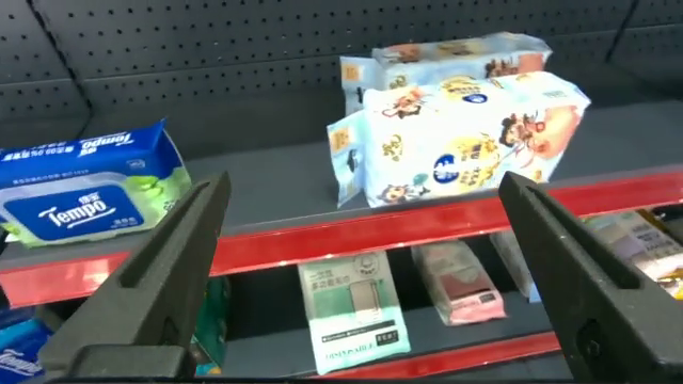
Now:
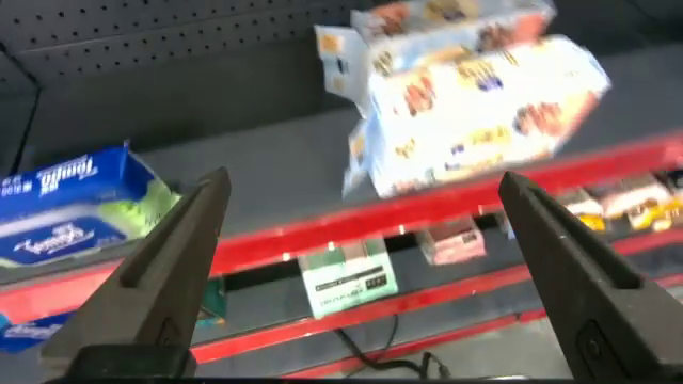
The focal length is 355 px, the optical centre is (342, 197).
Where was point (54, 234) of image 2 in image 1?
[80, 203]
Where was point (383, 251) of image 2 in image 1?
[396, 304]
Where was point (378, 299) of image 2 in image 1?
[388, 358]
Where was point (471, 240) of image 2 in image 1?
[489, 300]
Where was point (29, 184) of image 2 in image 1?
[71, 147]
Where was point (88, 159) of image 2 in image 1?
[126, 133]
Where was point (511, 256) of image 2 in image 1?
[533, 324]
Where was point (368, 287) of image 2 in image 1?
[378, 342]
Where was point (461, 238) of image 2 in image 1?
[479, 297]
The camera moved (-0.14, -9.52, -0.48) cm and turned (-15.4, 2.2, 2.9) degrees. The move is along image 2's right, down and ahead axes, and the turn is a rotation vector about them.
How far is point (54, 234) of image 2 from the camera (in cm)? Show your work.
In image 1: (80, 203)
Lens distortion: small
With the camera's turn undone = (80, 203) rotated by (15.4, -2.2, -2.9) degrees = (49, 119)
Shift in y = 119 − 234 = -115 px
Pixels from centre = 119 − 197 = -78 px
Depth = (focal length × move down − pixels from centre × move ahead) ÷ shift = (355 × (-9.52) − (-78) × (-0.48)) ÷ (-115) = (-3379.6 − 37.44) ÷ (-115) = -3417.04 ÷ (-115) = 29.7 cm
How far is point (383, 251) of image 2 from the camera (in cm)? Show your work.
In image 1: (396, 304)
Lens distortion: small
With the camera's turn undone = (396, 304) rotated by (15.4, -2.2, -2.9) degrees = (383, 203)
Shift in y = 203 − 251 = -48 px
Pixels from centre = 203 − 197 = 6 px
Depth = (focal length × move down − pixels from centre × move ahead) ÷ shift = (355 × (-9.52) − 6 × (-0.48)) ÷ (-48) = (-3379.6 − (-2.88)) ÷ (-48) = -3376.72 ÷ (-48) = 70.3 cm
